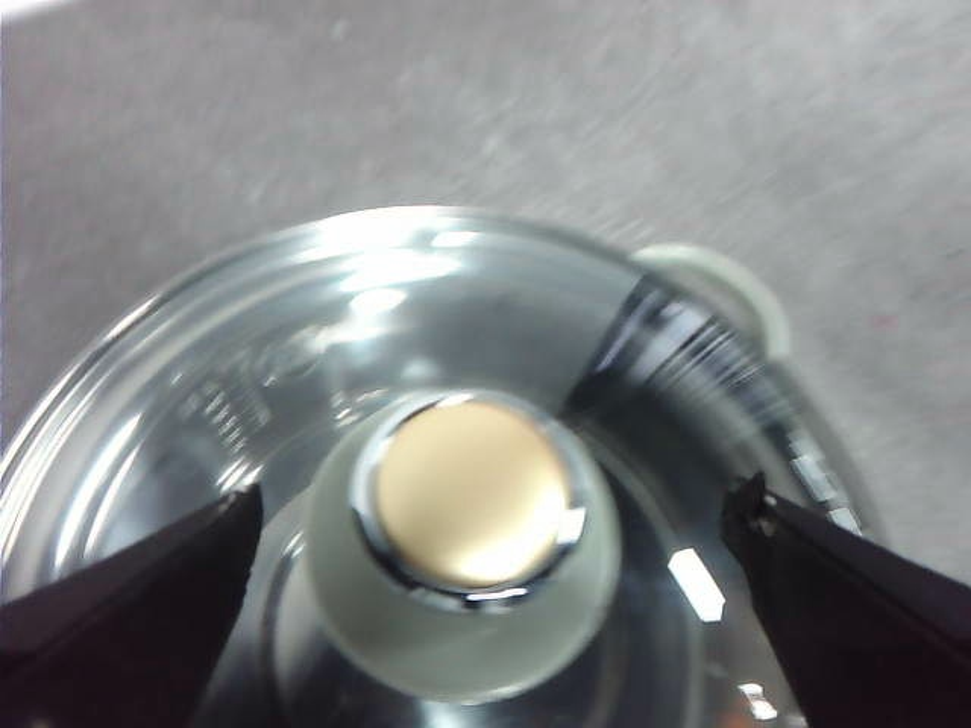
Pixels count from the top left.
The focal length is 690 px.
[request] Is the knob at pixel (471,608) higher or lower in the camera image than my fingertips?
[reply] In the camera image, the knob at pixel (471,608) appears lower than the fingertips.
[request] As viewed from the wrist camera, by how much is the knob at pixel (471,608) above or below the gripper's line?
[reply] Move 20 mm down.
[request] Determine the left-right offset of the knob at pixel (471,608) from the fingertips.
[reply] Should be 5 mm to the left.
